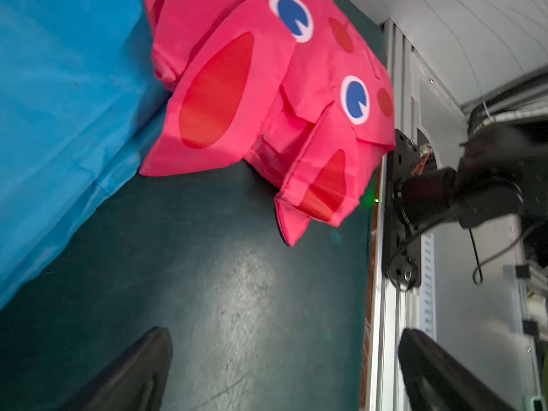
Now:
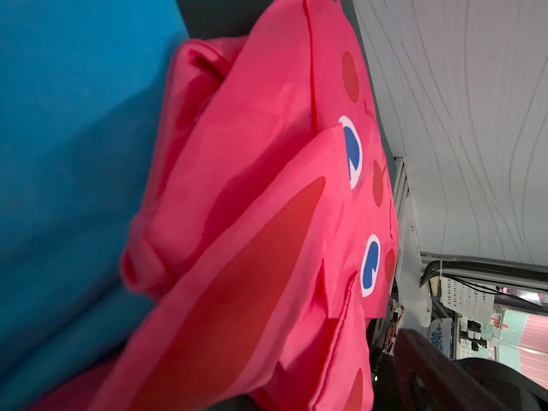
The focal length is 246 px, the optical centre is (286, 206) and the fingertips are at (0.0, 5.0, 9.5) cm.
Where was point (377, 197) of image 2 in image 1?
[345, 46]
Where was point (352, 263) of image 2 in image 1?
[327, 94]
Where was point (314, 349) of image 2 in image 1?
[299, 141]
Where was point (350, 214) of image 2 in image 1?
[310, 58]
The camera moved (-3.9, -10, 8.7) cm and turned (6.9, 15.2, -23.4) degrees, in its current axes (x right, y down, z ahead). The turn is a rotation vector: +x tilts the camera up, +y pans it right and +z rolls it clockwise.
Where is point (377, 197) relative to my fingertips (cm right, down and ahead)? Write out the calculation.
Match in image 1: (345, 46)
Lens distortion: small, but non-square pixels can throw off triangulation
Estimated depth: about 22.1 cm
Right of the camera = (x - centre x) * depth / focal length = (377 - 286) * 22.1 / 246 = 8.2 cm
Down from the camera = (y - centre y) * depth / focal length = (197 - 206) * 22.1 / 246 = -0.8 cm
From the fingertips = (right, down, depth) - fingertips = (8.2, -0.8, 22.1) - (0.0, 5.0, 9.5) = (8.2, -5.8, 12.6) cm
Between the fingers? no
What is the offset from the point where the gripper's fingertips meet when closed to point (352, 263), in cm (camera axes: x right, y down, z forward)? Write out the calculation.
Match in image 1: (327, 94)
Lens distortion: small, but non-square pixels can throw off triangulation
Estimated depth: about 17.4 cm
Right of the camera: about 4.7 cm
Down from the camera: about 3.8 cm
From the fingertips = (right, down, depth) - fingertips = (4.7, 3.8, 17.4) - (0.0, 5.0, 9.5) = (4.7, -1.2, 7.9) cm
Between the fingers? no
